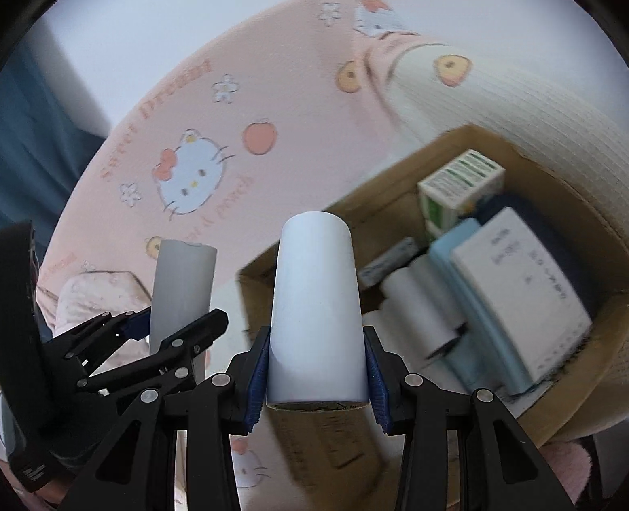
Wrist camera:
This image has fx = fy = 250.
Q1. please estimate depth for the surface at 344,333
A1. Roughly 97 millimeters.

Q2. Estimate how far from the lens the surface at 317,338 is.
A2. Roughly 93 millimeters.

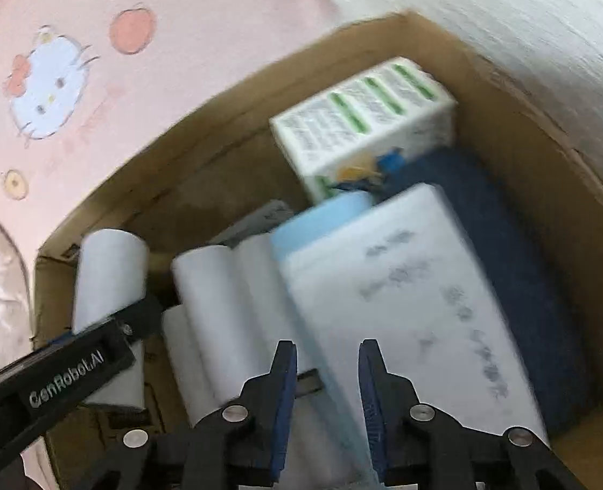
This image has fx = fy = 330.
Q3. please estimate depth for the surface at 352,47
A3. Roughly 155 millimeters.

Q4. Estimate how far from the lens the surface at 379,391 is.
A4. Roughly 81 millimeters.

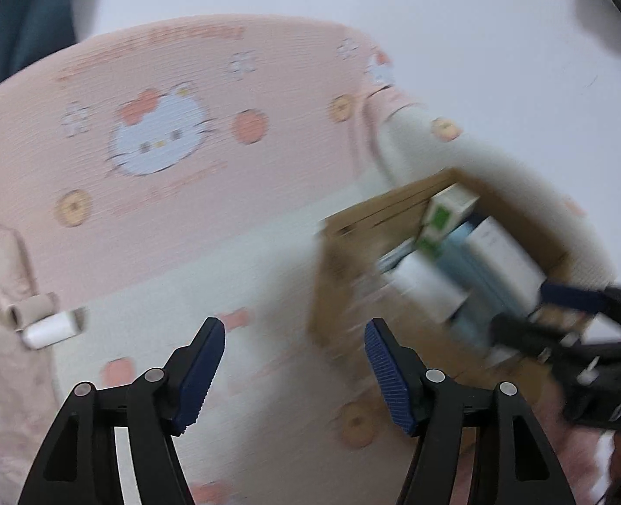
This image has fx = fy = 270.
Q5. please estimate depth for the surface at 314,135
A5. Roughly 515 millimeters.

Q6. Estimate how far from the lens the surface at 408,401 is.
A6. Roughly 69 millimeters.

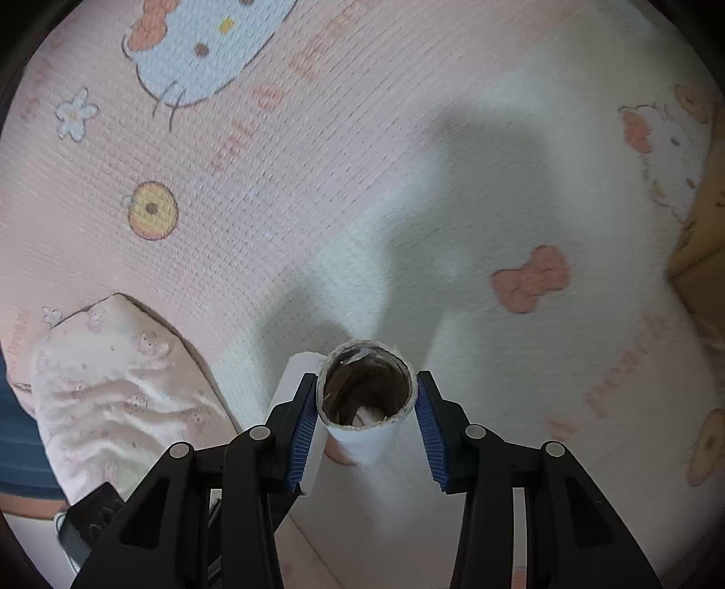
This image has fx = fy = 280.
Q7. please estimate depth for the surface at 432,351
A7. Roughly 192 millimeters.

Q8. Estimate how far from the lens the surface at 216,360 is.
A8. Roughly 268 millimeters.

